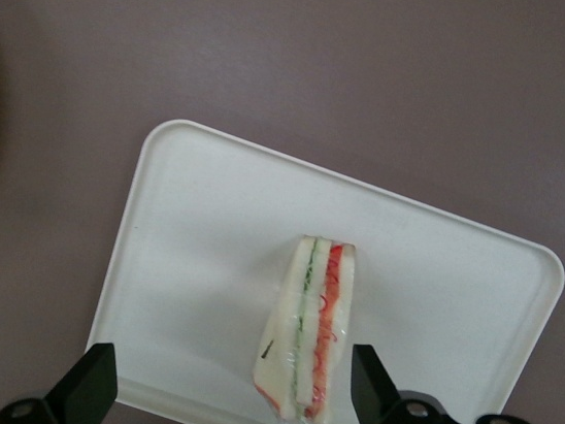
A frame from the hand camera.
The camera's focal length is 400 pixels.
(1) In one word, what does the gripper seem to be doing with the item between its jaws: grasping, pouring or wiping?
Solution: Grasping
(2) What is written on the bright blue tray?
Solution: The tray is white, not blue, and no writing is visible on it.
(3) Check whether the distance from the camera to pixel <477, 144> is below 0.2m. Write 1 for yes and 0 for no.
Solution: 0
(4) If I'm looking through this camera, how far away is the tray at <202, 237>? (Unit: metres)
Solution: 0.349m
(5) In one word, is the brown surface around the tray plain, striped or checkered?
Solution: Plain
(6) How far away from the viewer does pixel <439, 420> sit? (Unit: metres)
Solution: 0.101m
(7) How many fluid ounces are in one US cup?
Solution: 8 fluid ounces
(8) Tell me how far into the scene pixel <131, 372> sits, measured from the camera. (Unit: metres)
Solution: 0.366m
